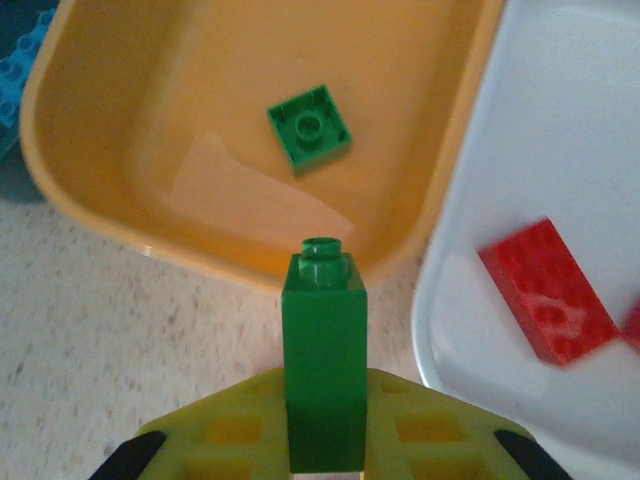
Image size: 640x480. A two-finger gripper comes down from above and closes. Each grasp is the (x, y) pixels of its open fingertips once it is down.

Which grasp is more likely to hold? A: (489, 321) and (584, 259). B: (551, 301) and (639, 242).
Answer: A

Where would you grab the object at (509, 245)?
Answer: [[490, 317], [584, 265]]

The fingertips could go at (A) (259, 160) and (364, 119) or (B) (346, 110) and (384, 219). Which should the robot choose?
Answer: A

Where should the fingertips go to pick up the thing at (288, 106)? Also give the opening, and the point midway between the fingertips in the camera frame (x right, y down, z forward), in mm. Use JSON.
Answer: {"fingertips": [[262, 158], [358, 114]], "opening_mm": 55, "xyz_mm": [-6, -56, 202]}

